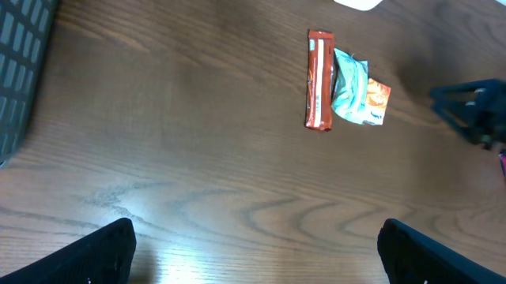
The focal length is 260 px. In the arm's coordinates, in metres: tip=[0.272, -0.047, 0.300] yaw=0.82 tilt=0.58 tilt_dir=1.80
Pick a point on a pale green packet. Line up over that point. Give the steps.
Pale green packet: at (350, 91)
Where the gripper would land: (183, 167)
Offset right in the picture ≈ 0.277 m
Offset up in the picture ≈ 0.130 m
Picture right, in the arm's axes = (cos(yaw), sin(yaw)) = (cos(0.82), sin(0.82)) = (0.682, 0.731)
Picture up, in the arm's axes = (-sin(yaw), cos(yaw)) = (-0.731, 0.682)
Move = offset right * picture right + offset up * picture up = 0.277 * (0.682, 0.731) + 0.130 * (-0.731, 0.682) = (0.094, 0.291) m
New position = tip + move = (0.272, -0.047) + (0.094, 0.291) = (0.366, 0.244) m
Length of the move = sqrt(0.094^2 + 0.291^2) = 0.306 m
Lined up before moving (within 0.02 m)? 0.306 >= 0.02, so no
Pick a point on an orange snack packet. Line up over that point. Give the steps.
Orange snack packet: at (319, 111)
Where the gripper would land: (183, 167)
Offset right in the picture ≈ 0.224 m
Offset up in the picture ≈ 0.094 m
Picture right, in the arm's axes = (cos(yaw), sin(yaw)) = (cos(0.82), sin(0.82)) = (0.682, 0.731)
Picture up, in the arm's axes = (-sin(yaw), cos(yaw)) = (-0.731, 0.682)
Move = offset right * picture right + offset up * picture up = 0.224 * (0.682, 0.731) + 0.094 * (-0.731, 0.682) = (0.084, 0.228) m
New position = tip + move = (0.272, -0.047) + (0.084, 0.228) = (0.356, 0.181) m
Length of the move = sqrt(0.084^2 + 0.228^2) = 0.243 m
Lined up before moving (within 0.02 m)? 0.243 >= 0.02, so no
